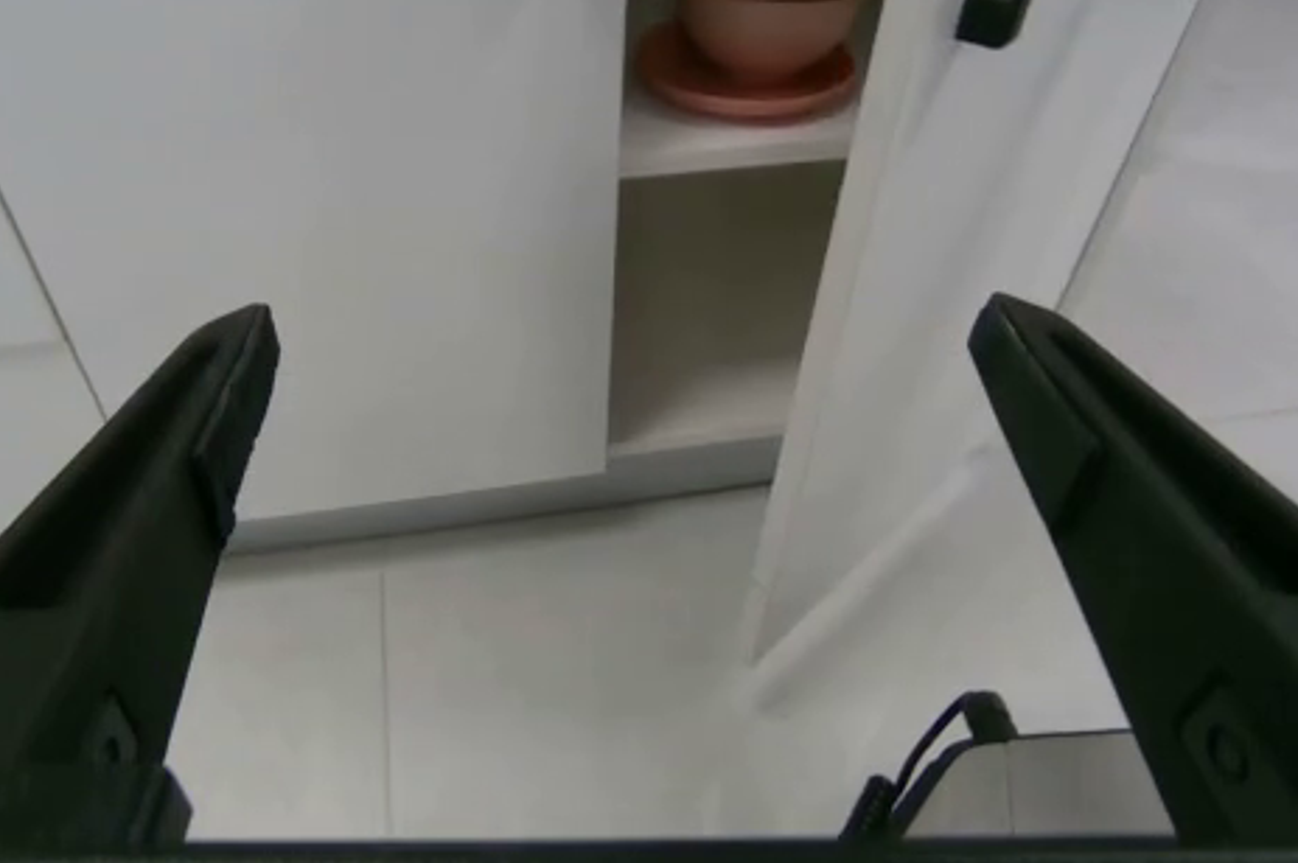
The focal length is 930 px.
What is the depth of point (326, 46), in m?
0.524
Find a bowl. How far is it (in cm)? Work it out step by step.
Pixel: (733, 21)
Endpoints: (679, 15), (853, 15)
Span in the image = 853 - 679 = 174 px
Real span: about 12.3 cm
Depth = focal length * real span / span in the image = 930 * 12.3 / 174 = 65.7 cm
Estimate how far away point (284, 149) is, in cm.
56.0
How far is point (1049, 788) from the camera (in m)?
0.485
